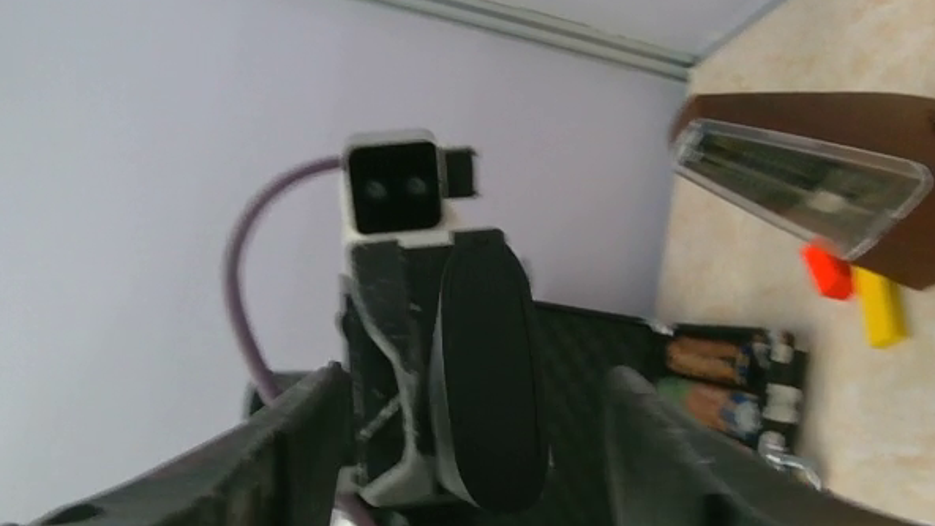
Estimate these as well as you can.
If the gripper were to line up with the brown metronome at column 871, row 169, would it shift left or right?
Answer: right
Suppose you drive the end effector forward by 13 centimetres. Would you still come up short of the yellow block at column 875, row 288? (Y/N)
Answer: Y
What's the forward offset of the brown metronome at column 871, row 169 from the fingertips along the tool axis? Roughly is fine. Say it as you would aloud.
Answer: twenty-three centimetres
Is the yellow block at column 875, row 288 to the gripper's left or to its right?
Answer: right
